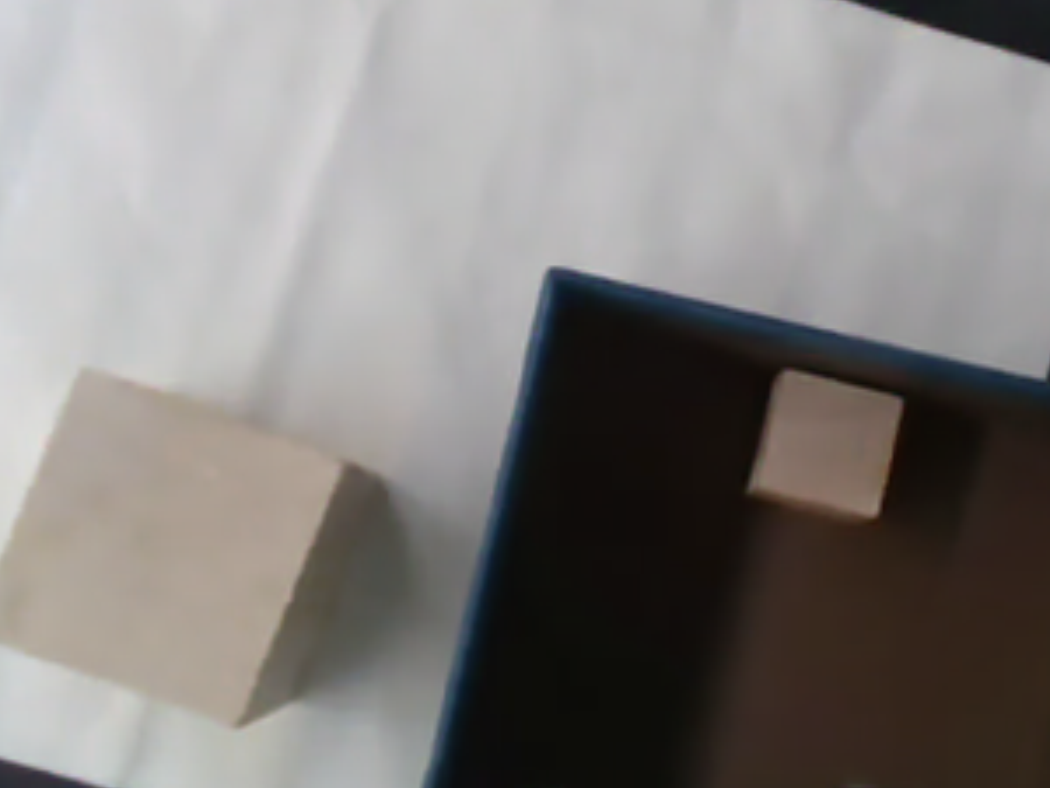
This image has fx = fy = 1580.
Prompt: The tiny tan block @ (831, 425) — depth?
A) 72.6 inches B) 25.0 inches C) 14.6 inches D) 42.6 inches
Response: C)

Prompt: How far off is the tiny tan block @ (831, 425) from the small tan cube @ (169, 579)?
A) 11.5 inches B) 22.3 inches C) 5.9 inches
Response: C)

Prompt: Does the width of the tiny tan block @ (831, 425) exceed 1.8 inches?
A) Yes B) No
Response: B)

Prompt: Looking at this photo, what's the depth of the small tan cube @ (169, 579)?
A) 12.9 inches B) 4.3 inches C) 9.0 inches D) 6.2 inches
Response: A)

